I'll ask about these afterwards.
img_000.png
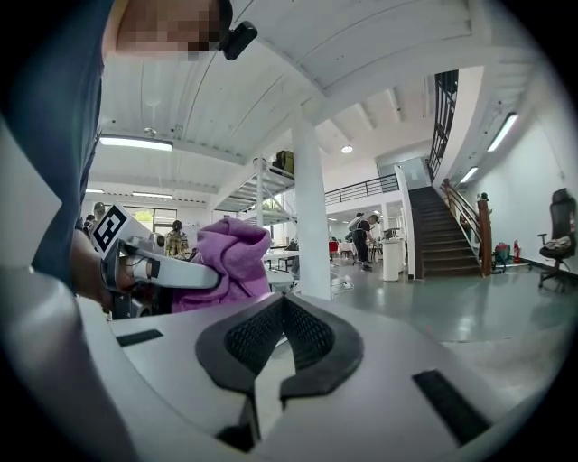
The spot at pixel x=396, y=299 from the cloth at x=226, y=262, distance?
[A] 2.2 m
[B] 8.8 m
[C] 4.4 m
[A]
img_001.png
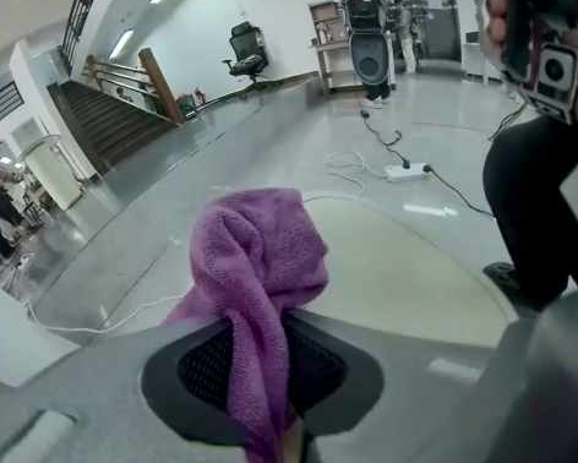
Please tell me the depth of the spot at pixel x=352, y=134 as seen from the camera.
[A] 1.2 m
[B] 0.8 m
[A]
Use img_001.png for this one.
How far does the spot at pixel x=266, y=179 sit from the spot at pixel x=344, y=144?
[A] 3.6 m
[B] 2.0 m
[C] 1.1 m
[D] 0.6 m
[D]
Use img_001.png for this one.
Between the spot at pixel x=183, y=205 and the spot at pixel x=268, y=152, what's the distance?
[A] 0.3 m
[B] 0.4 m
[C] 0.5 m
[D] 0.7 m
[D]
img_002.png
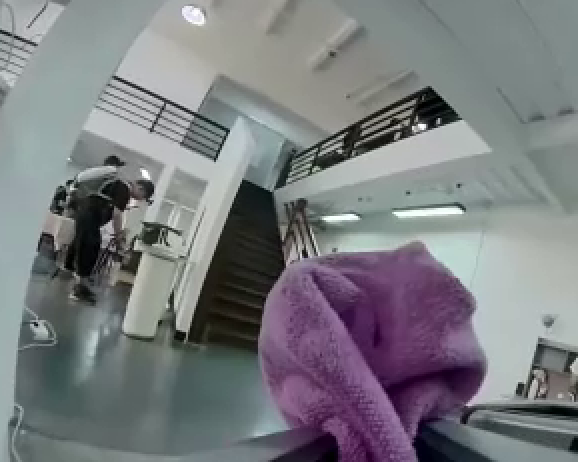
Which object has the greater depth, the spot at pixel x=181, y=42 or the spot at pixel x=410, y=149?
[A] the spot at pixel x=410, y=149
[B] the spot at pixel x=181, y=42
[B]
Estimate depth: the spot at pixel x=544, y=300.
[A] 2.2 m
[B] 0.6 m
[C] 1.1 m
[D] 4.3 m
[A]
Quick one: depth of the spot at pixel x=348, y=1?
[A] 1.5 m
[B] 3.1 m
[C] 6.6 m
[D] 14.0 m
[A]
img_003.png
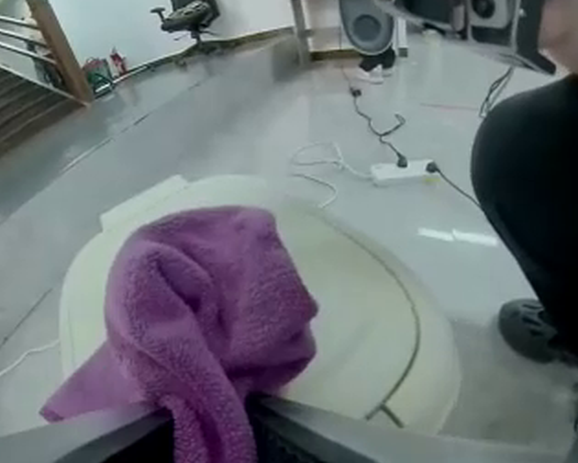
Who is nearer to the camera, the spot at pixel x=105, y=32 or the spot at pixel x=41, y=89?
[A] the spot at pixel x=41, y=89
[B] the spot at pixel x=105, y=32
[A]
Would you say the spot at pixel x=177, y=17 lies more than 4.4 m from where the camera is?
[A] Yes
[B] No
[B]
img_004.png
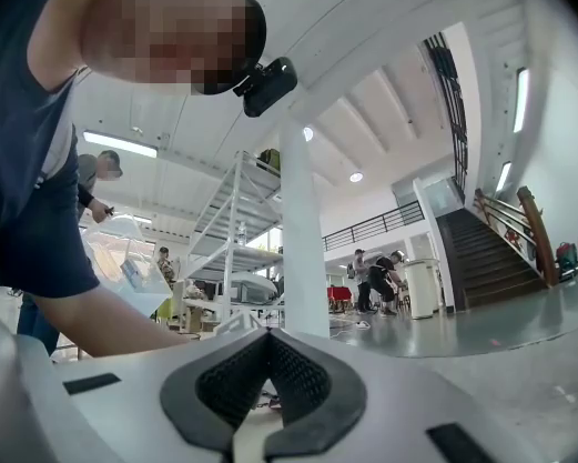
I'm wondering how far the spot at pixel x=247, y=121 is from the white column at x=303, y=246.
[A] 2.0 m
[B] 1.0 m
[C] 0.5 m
[A]
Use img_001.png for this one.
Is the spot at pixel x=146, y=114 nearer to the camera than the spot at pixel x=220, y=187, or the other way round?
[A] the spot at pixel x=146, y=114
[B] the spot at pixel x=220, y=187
[B]
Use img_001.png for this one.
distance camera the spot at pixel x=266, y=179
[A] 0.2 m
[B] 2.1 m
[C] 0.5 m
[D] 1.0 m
[D]
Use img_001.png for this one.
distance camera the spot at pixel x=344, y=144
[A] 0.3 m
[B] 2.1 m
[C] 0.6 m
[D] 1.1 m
[D]
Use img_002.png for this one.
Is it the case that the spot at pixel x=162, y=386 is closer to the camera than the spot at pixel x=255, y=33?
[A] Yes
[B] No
[A]
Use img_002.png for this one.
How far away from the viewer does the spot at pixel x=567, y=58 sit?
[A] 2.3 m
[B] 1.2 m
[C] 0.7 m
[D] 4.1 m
[B]
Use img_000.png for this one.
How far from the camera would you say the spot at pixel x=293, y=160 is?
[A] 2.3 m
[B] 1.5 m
[B]
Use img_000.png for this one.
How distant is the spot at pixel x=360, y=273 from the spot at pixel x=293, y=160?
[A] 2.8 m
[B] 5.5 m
[A]
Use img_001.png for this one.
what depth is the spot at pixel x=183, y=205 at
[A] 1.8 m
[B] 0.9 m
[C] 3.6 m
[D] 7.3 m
[B]
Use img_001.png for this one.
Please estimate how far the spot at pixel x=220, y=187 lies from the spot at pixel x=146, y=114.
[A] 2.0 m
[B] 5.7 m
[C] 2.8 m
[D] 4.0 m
[C]
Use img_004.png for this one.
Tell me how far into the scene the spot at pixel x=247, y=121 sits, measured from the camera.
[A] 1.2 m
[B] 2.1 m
[B]
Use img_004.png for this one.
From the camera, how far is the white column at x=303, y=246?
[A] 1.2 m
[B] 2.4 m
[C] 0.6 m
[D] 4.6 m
[A]
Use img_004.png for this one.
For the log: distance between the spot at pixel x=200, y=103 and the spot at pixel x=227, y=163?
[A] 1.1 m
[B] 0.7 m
[A]
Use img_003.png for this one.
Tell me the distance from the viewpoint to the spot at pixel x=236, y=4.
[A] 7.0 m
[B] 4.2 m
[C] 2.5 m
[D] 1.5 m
[C]
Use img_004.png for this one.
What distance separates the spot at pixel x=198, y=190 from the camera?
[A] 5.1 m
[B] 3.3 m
[B]
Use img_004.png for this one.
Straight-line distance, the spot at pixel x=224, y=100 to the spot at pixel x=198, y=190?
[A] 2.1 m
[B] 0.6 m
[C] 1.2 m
[A]
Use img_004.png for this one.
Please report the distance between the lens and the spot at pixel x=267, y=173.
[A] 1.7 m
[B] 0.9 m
[A]
